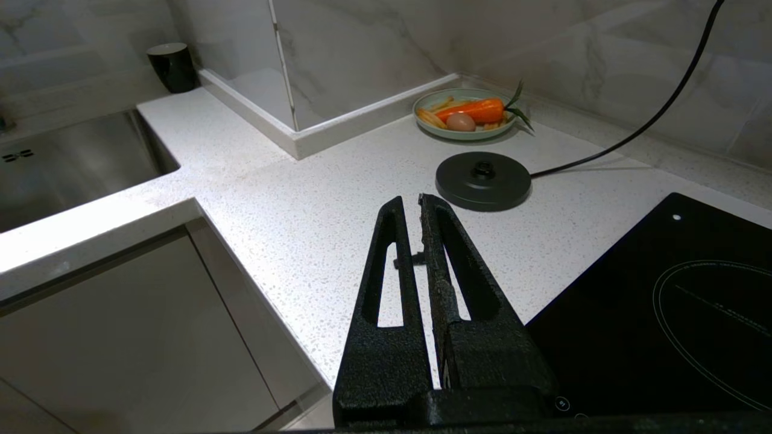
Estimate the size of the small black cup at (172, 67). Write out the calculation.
Actual size ≈ 8.9 cm
Edges: (156, 73), (192, 61)
Size in the image = sqrt((192 - 156)^2 + (73 - 61)^2) = 38 px
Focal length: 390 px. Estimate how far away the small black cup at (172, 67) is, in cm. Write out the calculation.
Distance from the camera = focal length * actual size / size in the image = 390 * 8.9 / 38 = 91.3 cm
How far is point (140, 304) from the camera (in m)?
0.658
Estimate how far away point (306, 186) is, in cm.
61.6
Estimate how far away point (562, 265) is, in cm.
46.2
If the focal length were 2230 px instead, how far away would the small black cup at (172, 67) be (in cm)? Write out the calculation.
Distance from the camera = focal length * actual size / size in the image = 2230 * 8.9 / 38 = 522.3 cm
